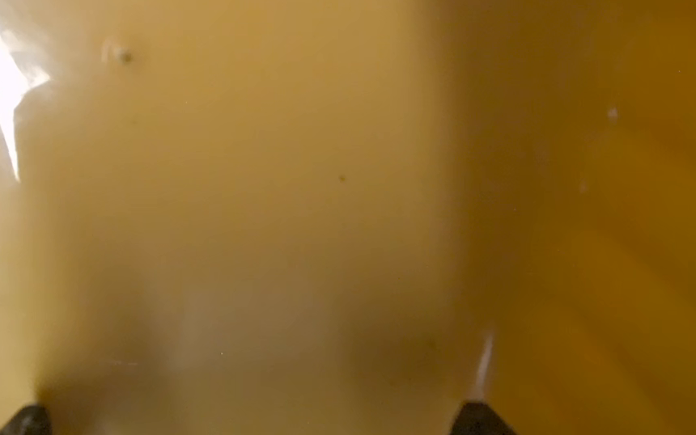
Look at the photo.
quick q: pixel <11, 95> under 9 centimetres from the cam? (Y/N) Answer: Y
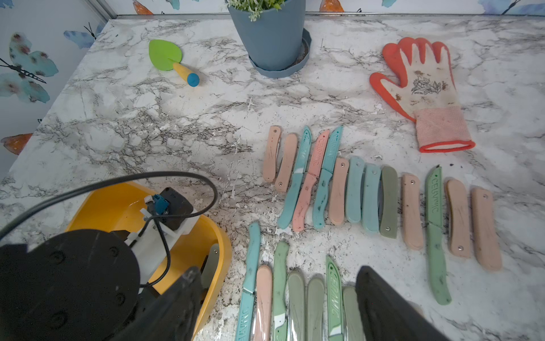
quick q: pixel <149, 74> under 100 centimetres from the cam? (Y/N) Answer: Y
